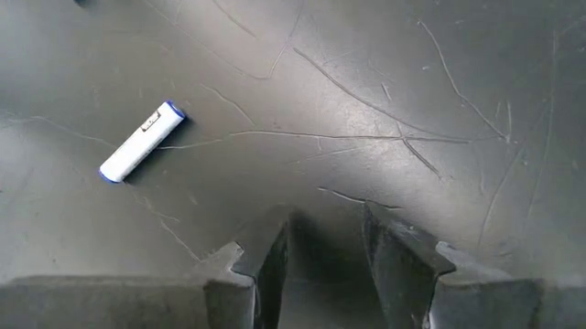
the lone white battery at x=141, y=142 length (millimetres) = 43
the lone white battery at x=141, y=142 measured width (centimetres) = 1.1
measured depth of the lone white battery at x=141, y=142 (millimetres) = 126
